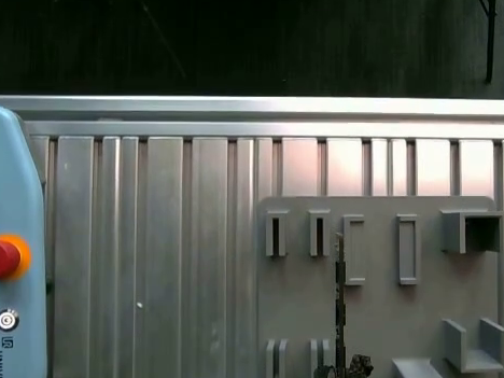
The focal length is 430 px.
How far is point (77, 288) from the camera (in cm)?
36.9
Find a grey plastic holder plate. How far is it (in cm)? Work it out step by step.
Pixel: (410, 283)
Opposite edges: (259, 301), (497, 308)
Apparent size = sqrt((497 - 259)^2 + (308 - 301)^2) = 238 px
Real size ≈ 20.7 cm
Distance from the camera = focal length * real size / apparent size = 430 * 20.7 / 238 = 37.4 cm
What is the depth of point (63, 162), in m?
0.372
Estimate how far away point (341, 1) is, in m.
1.240
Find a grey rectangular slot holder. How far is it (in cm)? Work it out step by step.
Pixel: (407, 222)
Opposite edges: (408, 214), (409, 284)
Apparent size = sqrt((409 - 408)^2 + (284 - 214)^2) = 70 px
Real size ≈ 5.9 cm
Distance from the camera = focal length * real size / apparent size = 430 * 5.9 / 70 = 36.2 cm
